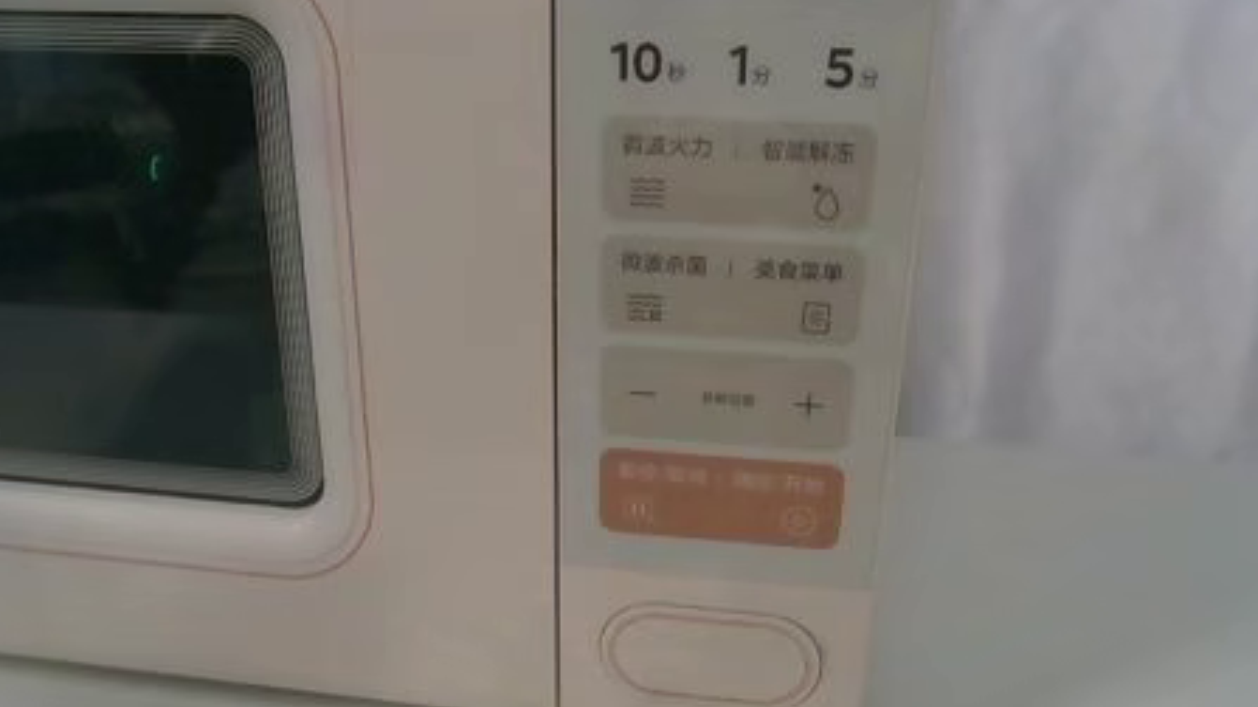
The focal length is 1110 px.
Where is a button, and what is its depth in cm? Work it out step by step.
Pixel: (699, 654)
Edge pixels: (599, 644), (824, 666)
Span in the image = sqrt((824 - 599)^2 + (666 - 644)^2) = 226 px
True span: about 5.8 cm
Depth = focal length * true span / span in the image = 1110 * 5.8 / 226 = 28.5 cm
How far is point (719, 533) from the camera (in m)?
0.27
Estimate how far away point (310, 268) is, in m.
0.27
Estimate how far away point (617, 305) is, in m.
0.26
